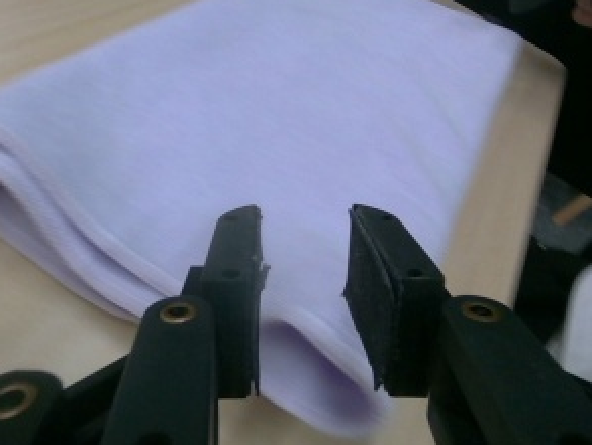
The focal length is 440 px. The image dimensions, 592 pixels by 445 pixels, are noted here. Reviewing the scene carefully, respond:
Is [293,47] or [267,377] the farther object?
[293,47]

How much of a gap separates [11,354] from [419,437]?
150 millimetres

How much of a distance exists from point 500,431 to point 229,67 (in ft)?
0.802

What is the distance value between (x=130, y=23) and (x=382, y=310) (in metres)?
0.266

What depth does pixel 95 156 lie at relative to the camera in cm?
18.2

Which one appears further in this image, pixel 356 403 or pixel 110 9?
pixel 110 9

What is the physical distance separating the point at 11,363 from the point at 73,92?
12.3 centimetres

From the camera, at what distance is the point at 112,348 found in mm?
151

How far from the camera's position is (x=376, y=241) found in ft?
0.298

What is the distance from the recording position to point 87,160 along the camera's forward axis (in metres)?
0.178

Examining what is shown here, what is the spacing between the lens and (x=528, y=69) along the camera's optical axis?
43.1 centimetres

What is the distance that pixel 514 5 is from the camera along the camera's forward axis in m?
0.340

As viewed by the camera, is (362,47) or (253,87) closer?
(253,87)

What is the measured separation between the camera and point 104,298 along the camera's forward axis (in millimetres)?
155

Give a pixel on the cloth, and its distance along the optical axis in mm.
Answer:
[239, 104], 242 mm

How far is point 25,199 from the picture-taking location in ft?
0.501

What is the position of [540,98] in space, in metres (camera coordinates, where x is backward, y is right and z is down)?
(-0.399, 0.214, -0.110)

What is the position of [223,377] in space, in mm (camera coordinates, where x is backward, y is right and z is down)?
(-76, -13, 27)
